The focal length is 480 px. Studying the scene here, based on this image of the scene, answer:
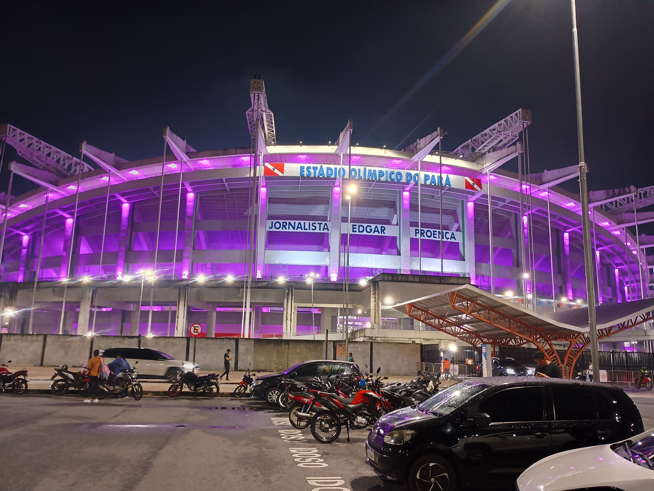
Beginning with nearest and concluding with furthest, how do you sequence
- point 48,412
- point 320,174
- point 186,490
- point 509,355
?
1. point 186,490
2. point 48,412
3. point 509,355
4. point 320,174

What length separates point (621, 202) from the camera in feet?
241

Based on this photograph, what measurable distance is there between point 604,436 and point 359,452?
398 centimetres

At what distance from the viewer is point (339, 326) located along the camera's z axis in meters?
51.0

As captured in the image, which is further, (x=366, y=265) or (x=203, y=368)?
(x=366, y=265)

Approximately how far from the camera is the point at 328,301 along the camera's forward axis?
47688 mm

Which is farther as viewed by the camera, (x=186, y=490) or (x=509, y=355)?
(x=509, y=355)

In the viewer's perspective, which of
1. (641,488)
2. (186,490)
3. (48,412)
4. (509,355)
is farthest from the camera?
(509,355)

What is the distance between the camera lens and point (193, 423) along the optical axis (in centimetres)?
1087

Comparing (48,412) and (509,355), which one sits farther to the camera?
(509,355)

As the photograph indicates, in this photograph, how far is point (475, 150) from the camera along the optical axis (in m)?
55.5

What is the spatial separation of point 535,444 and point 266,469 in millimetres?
3757

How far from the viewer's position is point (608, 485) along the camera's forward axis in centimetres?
389

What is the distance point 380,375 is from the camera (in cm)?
2703

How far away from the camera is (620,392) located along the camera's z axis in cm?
669

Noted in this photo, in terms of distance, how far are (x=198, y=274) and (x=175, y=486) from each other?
50.3 m

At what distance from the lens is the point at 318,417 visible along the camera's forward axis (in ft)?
30.6

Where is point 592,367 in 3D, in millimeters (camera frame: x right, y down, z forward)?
(6643, 3050, 11891)

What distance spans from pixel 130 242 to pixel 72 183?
31.5ft

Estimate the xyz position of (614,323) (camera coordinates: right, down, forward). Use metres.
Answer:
(12.98, 3.50, 21.48)

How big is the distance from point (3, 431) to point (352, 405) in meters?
6.75

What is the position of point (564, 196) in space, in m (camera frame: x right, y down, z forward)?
(30.58, -6.28, 61.16)

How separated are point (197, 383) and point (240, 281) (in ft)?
106
